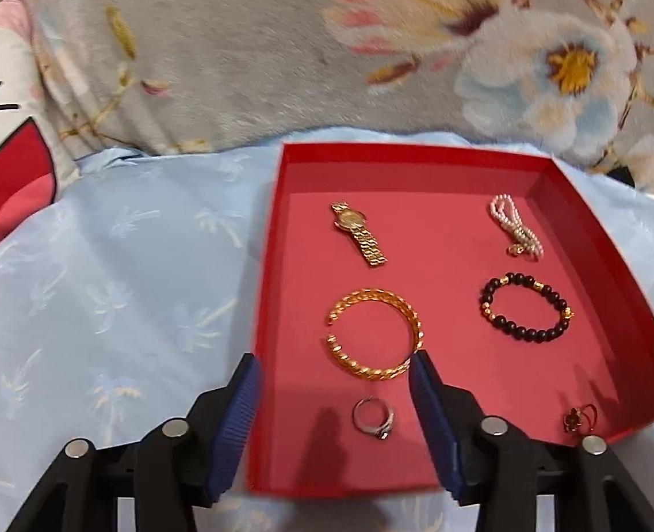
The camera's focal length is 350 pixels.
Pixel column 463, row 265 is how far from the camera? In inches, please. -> Approximately 9.6 inches.
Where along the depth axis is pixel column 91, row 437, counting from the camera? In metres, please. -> I'd say 0.150 metres.
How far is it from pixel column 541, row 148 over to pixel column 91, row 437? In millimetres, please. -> Roughly 499 millimetres in a straight line.
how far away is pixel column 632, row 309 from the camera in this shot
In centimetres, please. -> About 17.2 centimetres.
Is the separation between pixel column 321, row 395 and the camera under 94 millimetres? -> No.
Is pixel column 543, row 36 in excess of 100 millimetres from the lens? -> Yes.
